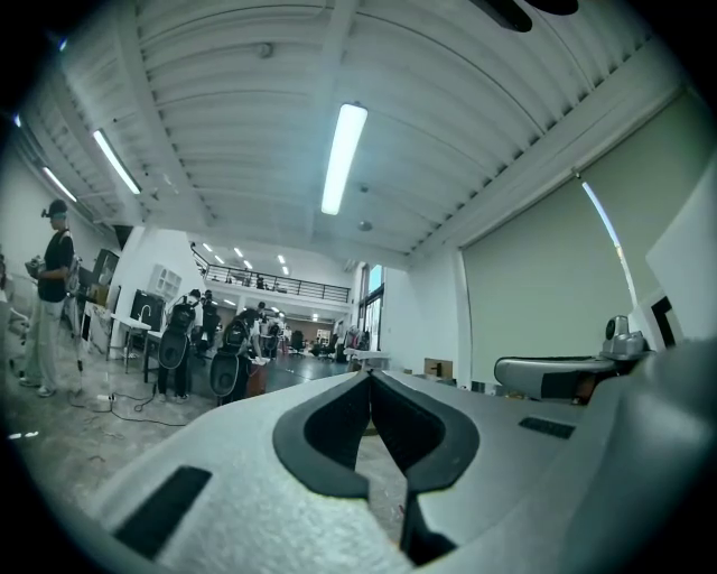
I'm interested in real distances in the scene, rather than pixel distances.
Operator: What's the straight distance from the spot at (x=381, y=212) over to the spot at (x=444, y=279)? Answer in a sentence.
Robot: It's about 1.27 meters.
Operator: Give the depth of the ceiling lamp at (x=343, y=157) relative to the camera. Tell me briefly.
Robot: 1.14 meters or so.
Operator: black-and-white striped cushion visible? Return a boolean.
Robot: false
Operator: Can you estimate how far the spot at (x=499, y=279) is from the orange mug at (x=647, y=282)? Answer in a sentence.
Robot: There isn't an orange mug in this view.
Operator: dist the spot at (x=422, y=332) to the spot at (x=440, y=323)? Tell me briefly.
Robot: About 0.41 meters.
